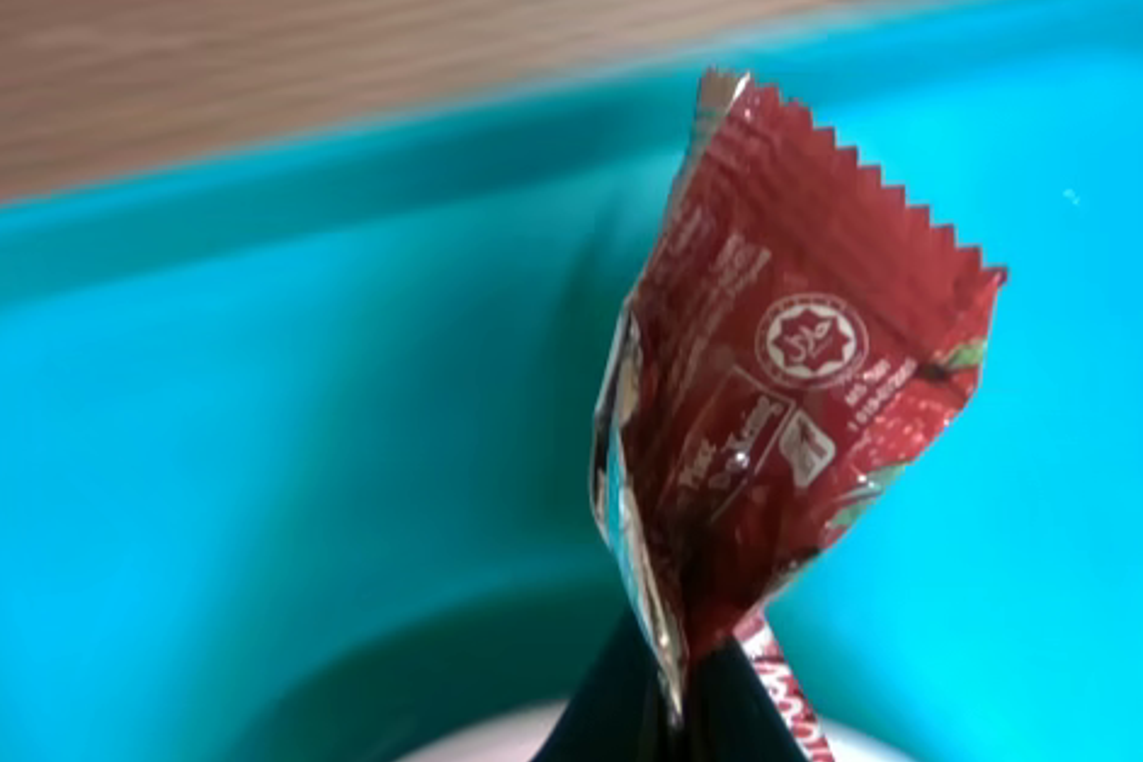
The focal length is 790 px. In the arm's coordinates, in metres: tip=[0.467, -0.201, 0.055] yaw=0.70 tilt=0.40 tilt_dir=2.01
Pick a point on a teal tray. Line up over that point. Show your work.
Teal tray: pixel (253, 566)
Spot straight below the gripper: (636, 508)
Offset right in the picture ≈ -0.074 m
Offset up in the picture ≈ -0.010 m
Picture right, in the arm's axes = (cos(yaw), sin(yaw)) = (cos(0.70), sin(0.70)) = (0.765, 0.644)
Picture up, in the arm's axes = (-sin(yaw), cos(yaw)) = (-0.644, 0.765)
Move = offset right × picture right + offset up × picture up = -0.074 × (0.765, 0.644) + (-0.010) × (-0.644, 0.765) = (-0.050, -0.055) m
New position = tip + move = (0.467, -0.201) + (-0.050, -0.055) = (0.417, -0.256) m
Distance to move = √((-0.050)² + (-0.055)²) = 0.074 m
Lined up already (within 0.02 m)? 0.074 ≥ 0.02, so no
